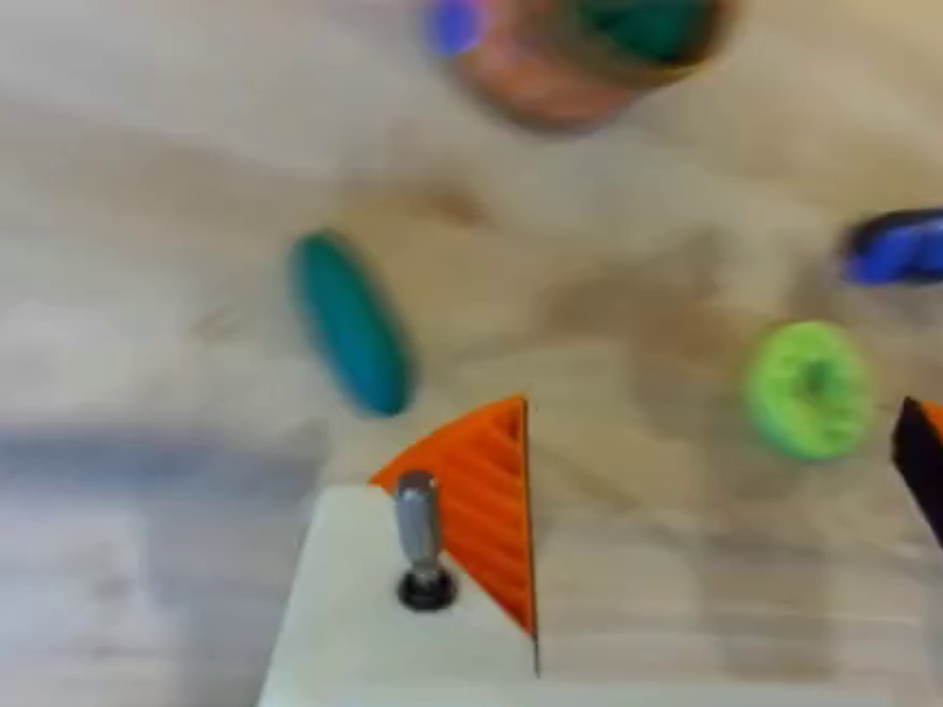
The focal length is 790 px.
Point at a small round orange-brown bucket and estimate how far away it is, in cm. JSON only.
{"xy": [545, 68], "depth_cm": 37.4}
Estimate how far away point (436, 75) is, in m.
0.42
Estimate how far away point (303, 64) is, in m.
0.38
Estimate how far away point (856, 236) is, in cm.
56.0
